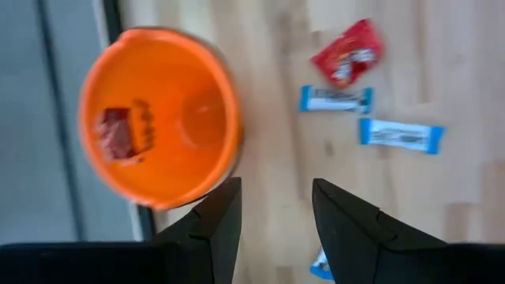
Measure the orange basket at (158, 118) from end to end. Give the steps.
Actual size: about 16.8 cm
Edges: (157, 209), (165, 29)
Size in the image = sqrt((165 - 157)^2 + (209 - 29)^2) = 180 px
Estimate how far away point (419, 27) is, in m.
0.304
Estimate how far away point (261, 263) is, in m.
0.375
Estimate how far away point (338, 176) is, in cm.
34.0
